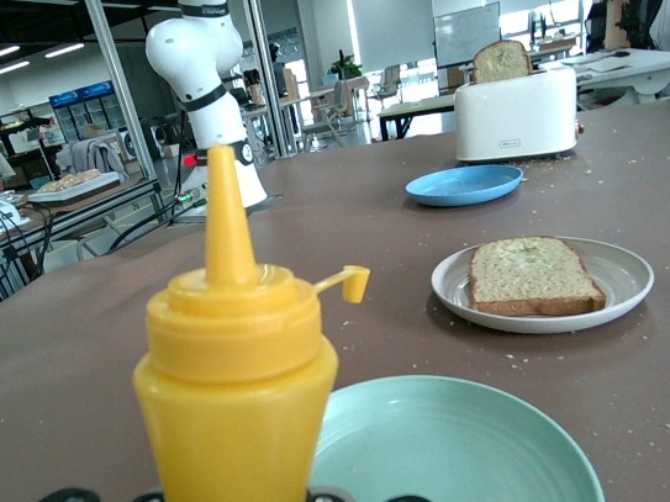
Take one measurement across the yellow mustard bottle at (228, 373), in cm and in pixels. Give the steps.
Actual size ≈ 3.7 cm
Edges: (148, 351), (326, 400)
Size in the image = √((326 − 148)² + (400 − 351)²) = 185 px
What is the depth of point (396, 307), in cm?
52.5
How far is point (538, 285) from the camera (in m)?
0.459
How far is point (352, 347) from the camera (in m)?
0.471
